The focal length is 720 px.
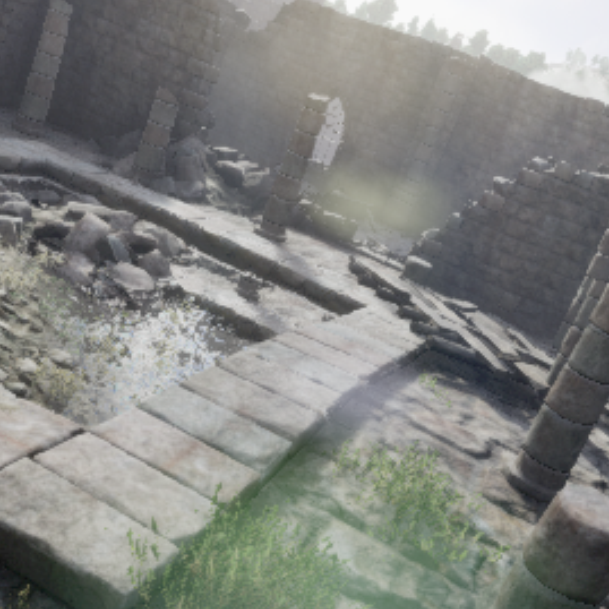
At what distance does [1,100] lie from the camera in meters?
21.0

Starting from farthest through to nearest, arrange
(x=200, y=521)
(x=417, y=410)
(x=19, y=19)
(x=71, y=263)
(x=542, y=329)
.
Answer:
(x=19, y=19)
(x=542, y=329)
(x=71, y=263)
(x=417, y=410)
(x=200, y=521)

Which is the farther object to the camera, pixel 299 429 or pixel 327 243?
pixel 327 243

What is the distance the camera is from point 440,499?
271 inches

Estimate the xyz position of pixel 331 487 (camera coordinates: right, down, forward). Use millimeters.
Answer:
(274, 1656, 6630)

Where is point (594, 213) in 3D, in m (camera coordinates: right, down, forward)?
(6.84, -2.15, 16.44)

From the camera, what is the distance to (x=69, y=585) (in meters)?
4.33

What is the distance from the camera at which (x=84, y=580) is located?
14.1ft

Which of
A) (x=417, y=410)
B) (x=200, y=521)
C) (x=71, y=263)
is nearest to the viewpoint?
(x=200, y=521)

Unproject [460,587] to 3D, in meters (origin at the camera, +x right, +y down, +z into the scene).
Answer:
(1.30, 2.31, 5.91)

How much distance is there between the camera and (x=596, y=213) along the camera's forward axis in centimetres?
1642

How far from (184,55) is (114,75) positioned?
2.23 meters

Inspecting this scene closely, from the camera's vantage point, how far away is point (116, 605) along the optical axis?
13.9 feet

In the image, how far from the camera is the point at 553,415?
304 inches

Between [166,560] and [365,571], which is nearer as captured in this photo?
[166,560]

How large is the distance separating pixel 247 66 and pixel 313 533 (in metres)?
26.2

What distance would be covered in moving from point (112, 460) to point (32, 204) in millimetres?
8264

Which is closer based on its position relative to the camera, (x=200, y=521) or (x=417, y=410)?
(x=200, y=521)

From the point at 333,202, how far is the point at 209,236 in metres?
11.5

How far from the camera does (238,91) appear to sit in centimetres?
2961

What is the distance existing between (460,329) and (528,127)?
52.9ft

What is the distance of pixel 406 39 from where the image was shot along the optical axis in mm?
26852

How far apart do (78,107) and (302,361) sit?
1551 cm
